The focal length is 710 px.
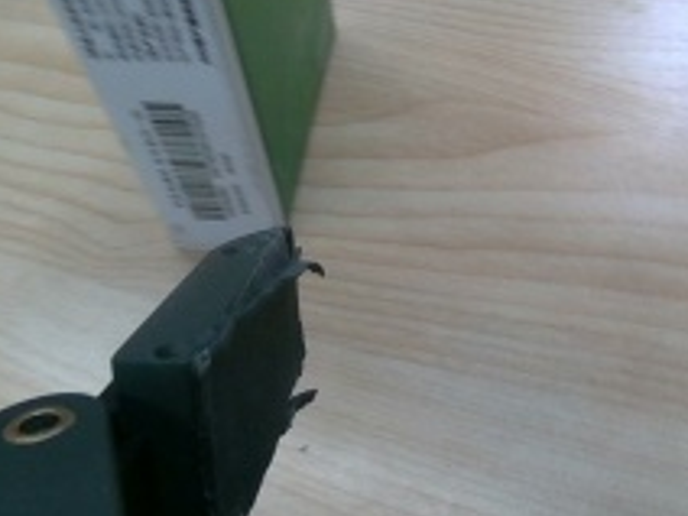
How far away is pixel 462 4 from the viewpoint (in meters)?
0.233

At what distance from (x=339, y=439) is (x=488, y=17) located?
14.9 cm

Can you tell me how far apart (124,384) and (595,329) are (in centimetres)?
11.4

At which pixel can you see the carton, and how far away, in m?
(180, 27), 0.130 m

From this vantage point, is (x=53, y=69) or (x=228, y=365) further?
(x=53, y=69)

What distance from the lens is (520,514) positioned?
13.4cm

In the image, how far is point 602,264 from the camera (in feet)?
0.541

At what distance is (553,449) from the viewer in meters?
0.140

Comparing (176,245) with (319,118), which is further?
(319,118)

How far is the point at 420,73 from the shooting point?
0.215 meters

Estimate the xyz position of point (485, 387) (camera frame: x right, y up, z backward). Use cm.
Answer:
(3.1, -2.8, -15.1)

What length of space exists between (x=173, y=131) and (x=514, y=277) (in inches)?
3.25

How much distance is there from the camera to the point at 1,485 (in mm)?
63

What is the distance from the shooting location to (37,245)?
19.3 centimetres

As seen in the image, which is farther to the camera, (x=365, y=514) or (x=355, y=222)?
(x=355, y=222)

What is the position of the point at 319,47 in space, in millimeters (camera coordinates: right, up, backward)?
(-6, 63, -212)

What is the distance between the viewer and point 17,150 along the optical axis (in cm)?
21.6

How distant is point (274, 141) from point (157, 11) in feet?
0.145
